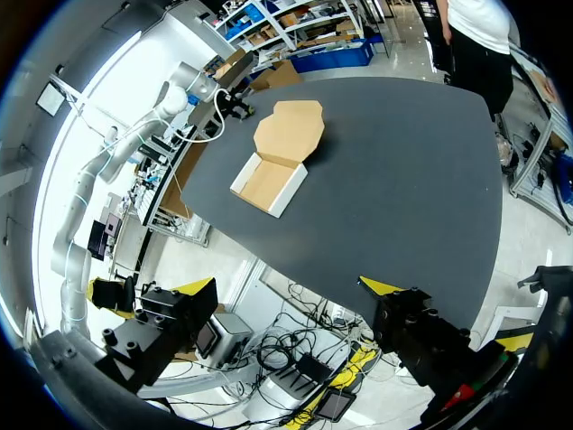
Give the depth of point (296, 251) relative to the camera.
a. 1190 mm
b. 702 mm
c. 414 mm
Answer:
c. 414 mm
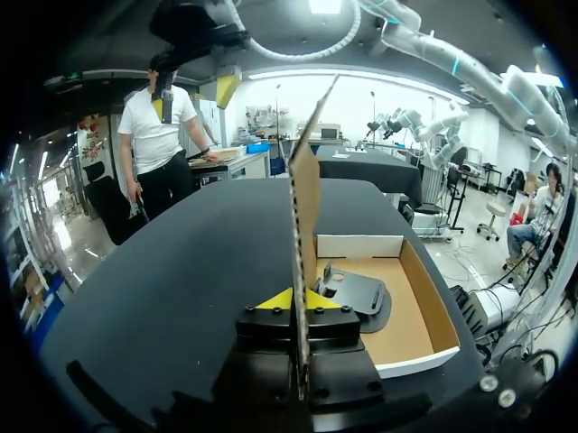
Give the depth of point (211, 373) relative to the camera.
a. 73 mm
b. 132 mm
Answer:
b. 132 mm
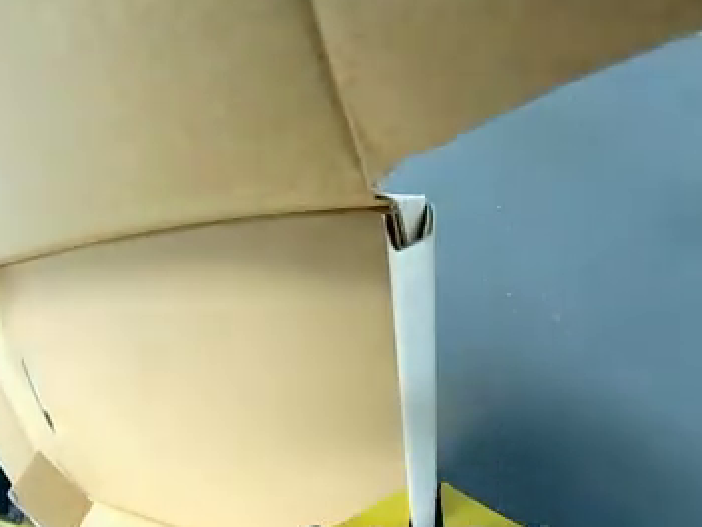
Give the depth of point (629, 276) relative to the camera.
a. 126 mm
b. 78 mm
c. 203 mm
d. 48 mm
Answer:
c. 203 mm
